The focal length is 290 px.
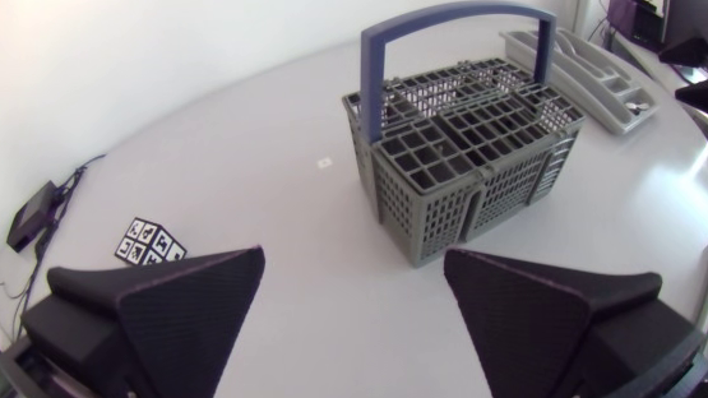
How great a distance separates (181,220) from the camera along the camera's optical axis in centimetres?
36.0

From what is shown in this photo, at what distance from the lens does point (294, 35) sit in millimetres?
595

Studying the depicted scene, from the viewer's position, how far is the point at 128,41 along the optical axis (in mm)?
410

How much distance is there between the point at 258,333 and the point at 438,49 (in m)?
0.654

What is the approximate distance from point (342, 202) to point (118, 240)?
0.373 meters

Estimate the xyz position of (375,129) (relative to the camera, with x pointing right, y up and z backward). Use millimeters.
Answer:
(17, 53, -217)

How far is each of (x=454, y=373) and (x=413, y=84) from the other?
0.284 meters

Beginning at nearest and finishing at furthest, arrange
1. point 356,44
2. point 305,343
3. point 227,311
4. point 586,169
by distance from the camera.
point 227,311, point 305,343, point 586,169, point 356,44

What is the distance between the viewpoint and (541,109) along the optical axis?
233mm

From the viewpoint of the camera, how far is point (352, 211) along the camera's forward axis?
1.097ft

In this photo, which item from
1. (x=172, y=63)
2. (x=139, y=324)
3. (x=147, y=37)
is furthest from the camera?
(x=172, y=63)

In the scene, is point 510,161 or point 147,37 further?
point 147,37

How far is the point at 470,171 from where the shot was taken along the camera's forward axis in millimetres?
192

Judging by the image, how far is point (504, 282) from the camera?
6.9cm

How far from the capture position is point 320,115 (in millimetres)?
464

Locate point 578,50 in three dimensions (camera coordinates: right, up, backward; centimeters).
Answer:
(61.0, 39.2, -52.7)

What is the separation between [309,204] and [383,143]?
159 mm

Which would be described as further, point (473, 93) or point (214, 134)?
point (214, 134)

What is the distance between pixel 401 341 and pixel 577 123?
26.7cm

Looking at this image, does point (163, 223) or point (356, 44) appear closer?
point (163, 223)

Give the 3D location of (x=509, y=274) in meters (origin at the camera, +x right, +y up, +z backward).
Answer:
(0.041, -0.020, -0.066)

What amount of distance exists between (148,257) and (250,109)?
35.1 centimetres

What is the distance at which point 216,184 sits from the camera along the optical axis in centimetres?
39.4
